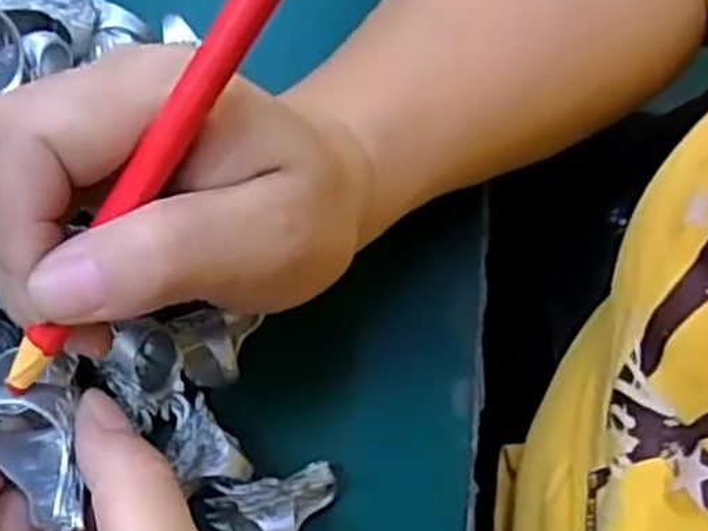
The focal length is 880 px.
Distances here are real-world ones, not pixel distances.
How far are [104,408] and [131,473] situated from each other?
0.069 feet

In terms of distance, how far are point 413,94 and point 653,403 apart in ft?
0.34

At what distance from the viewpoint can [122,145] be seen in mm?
180

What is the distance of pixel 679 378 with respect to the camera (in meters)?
0.23

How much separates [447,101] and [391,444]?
108 mm

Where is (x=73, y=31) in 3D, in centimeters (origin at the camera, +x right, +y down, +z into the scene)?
(-9.7, -7.9, 29.6)

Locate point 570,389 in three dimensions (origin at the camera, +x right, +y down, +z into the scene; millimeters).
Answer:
(68, 42, 301)

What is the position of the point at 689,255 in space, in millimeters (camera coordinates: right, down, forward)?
(83, -1, 247)

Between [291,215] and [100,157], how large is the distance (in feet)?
0.14

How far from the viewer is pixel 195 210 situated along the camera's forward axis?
0.18 m

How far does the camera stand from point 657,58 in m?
0.31

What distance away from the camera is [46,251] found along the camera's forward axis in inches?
6.95

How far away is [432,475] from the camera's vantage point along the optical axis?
11.31 inches

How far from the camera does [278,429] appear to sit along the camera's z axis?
286 millimetres

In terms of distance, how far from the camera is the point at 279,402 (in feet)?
0.96

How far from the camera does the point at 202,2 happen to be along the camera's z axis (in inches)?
13.64
